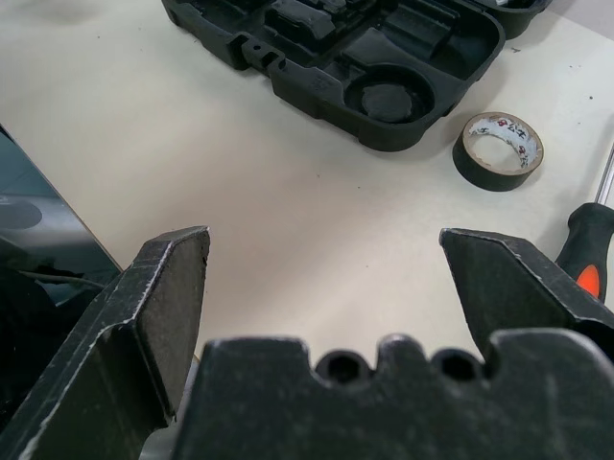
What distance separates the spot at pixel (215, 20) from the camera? 0.304 m
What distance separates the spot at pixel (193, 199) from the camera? 0.242 m
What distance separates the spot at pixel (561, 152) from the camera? 0.270 m
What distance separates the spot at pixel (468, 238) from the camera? 0.089 m
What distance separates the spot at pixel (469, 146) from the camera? 0.252 m
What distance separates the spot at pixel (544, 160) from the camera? 0.267 m
